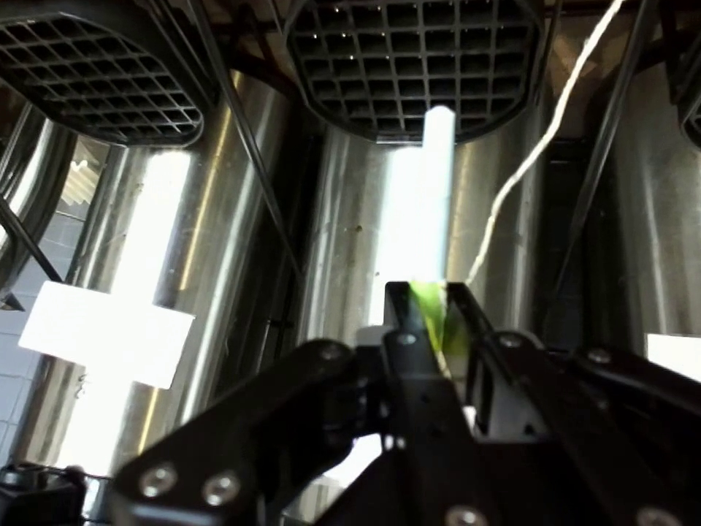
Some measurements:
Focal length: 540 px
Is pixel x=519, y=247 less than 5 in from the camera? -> no
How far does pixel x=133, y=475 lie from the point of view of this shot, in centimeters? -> about 8.3 cm
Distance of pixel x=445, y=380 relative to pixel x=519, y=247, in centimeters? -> about 22.0 cm
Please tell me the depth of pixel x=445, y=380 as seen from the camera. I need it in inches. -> about 4.2 in
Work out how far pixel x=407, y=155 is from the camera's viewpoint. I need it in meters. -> about 0.286 m
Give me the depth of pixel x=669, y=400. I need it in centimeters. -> about 10.7 cm
